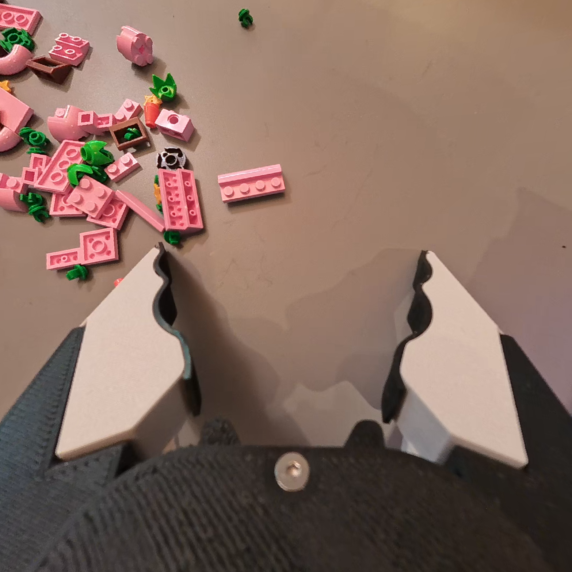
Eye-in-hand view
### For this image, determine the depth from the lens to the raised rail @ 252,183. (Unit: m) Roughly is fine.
0.15 m

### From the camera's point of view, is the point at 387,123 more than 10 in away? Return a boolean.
false

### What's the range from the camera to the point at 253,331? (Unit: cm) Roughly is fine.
14 cm

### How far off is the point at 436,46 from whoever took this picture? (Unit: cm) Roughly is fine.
16 cm

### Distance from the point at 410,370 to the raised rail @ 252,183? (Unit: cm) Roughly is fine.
11 cm

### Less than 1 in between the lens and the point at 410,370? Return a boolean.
false

